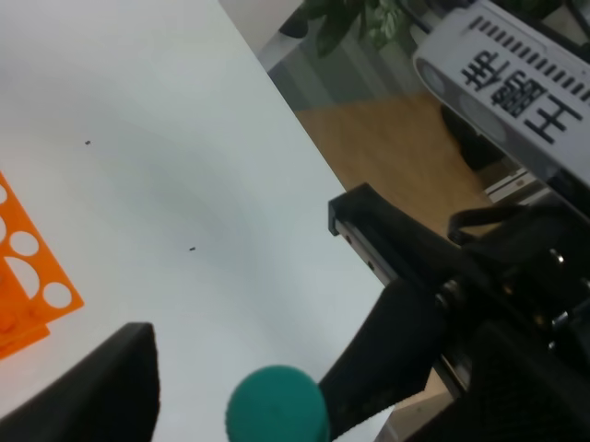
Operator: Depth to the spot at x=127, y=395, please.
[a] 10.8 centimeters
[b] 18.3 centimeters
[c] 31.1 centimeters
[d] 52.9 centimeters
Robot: a
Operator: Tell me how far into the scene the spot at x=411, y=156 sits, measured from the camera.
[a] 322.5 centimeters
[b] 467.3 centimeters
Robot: a
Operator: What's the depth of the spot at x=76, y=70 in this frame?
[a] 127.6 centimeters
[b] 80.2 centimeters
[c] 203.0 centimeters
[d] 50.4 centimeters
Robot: d
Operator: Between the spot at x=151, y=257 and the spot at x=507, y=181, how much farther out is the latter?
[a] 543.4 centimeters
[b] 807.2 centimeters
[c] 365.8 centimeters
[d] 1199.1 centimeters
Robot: c
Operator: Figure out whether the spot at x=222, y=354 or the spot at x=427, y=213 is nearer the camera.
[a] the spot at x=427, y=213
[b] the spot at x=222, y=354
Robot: b
